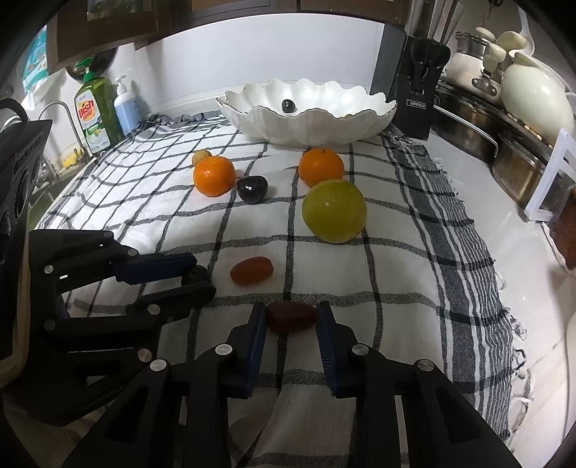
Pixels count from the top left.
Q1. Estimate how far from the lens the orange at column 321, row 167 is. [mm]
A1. Maybe 200 mm.

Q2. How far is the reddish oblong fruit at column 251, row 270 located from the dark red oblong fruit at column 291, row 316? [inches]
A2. My estimate is 1.7 in.

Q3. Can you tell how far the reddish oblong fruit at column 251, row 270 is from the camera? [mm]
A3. Its depth is about 147 mm.

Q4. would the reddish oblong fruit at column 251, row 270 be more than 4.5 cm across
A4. no

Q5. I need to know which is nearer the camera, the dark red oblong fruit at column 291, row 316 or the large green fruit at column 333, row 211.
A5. That's the dark red oblong fruit.

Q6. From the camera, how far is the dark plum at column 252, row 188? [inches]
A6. The depth is 7.7 in.

